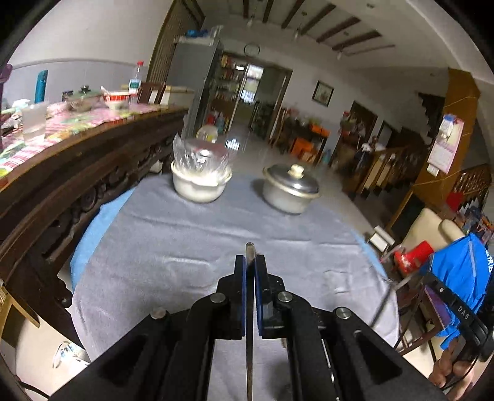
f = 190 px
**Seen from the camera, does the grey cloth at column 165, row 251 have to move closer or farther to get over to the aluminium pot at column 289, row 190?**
farther

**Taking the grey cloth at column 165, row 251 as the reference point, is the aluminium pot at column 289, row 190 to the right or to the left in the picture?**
right

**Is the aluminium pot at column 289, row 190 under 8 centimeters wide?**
no

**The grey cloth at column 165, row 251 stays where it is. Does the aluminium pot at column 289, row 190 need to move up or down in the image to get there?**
down

